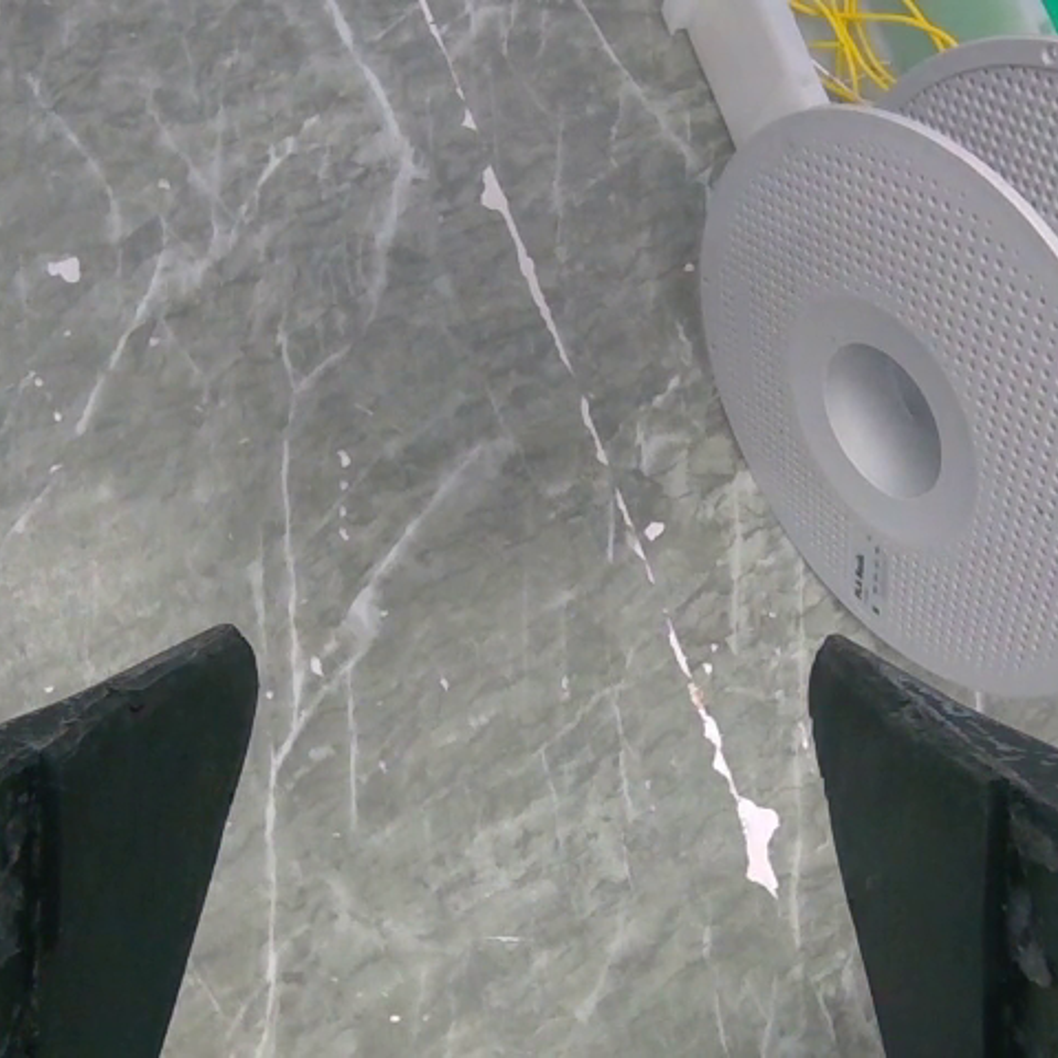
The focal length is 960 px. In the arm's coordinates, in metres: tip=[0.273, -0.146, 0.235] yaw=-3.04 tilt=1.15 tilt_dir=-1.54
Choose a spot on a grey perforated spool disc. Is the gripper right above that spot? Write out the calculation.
Grey perforated spool disc: pixel (924, 375)
Where the gripper would land: (456, 725)
Offset right in the picture ≈ 0.124 m
Offset up in the picture ≈ 0.095 m
Picture right, in the arm's axes = (cos(yaw), sin(yaw)) = (cos(-3.04), sin(-3.04)) = (-0.995, -0.101)
Picture up, in the arm's axes = (-sin(yaw), cos(yaw)) = (0.101, -0.995)
Move = offset right × picture right + offset up × picture up = 0.124 × (-0.995, -0.101) + 0.095 × (0.101, -0.995) = (-0.114, -0.107) m
New position = tip + move = (0.273, -0.146) + (-0.114, -0.107) = (0.159, -0.253) m
Distance to move = √((-0.114)² + (-0.107)²) = 0.156 m
Lined up (within 0.02 m)? 0.156 ≥ 0.02, so no
